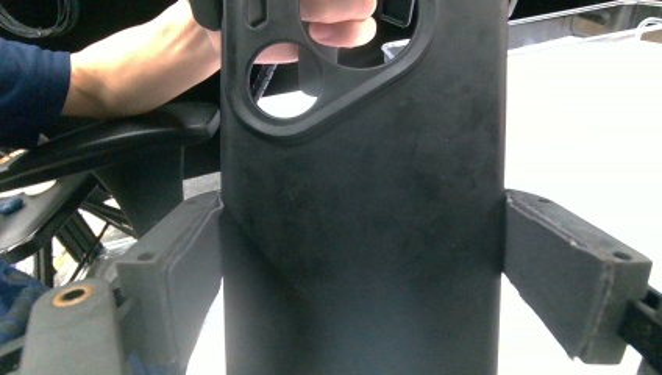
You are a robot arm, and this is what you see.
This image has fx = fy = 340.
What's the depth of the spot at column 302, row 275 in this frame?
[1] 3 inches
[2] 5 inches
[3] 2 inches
[1]
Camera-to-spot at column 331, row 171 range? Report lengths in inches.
3 inches
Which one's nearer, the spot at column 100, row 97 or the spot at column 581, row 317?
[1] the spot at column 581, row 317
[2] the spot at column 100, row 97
[1]
